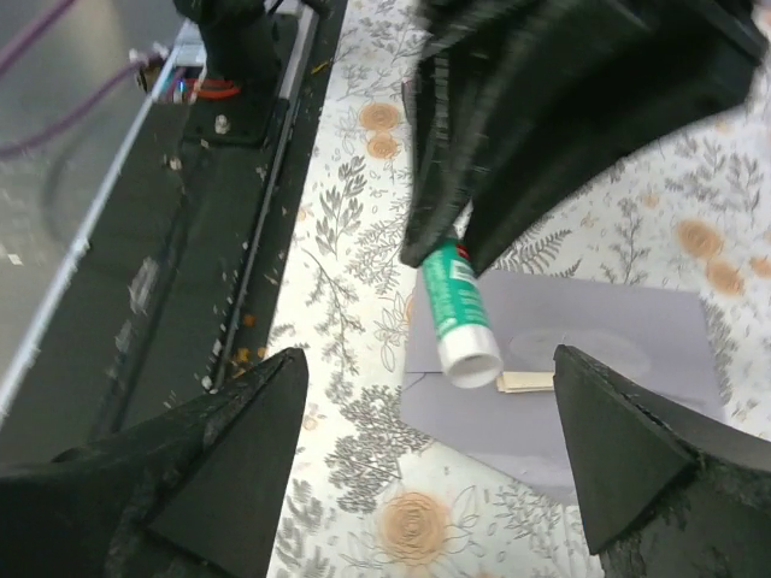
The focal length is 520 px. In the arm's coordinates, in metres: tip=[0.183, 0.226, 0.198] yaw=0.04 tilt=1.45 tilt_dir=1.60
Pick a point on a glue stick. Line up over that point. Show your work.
Glue stick: at (466, 346)
Going straight down, the gripper lands at: (405, 500)
Error right in the picture ≈ 0.012 m
Error up in the picture ≈ 0.011 m
Picture right, in the arm's axes = (cos(yaw), sin(yaw)) = (cos(0.04), sin(0.04)) = (0.999, 0.040)
Picture up, in the arm's axes = (-sin(yaw), cos(yaw)) = (-0.040, 0.999)
Move = error right × picture right + error up × picture up = 0.012 × (0.999, 0.040) + 0.011 × (-0.040, 0.999) = (0.012, 0.011) m
Goal = tip + move = (0.183, 0.226) + (0.012, 0.011) = (0.195, 0.237) m
Distance to move = √(0.012² + 0.011²) = 0.016 m
Lined up already (within 0.02 m)? 0.016 < 0.02, so yes
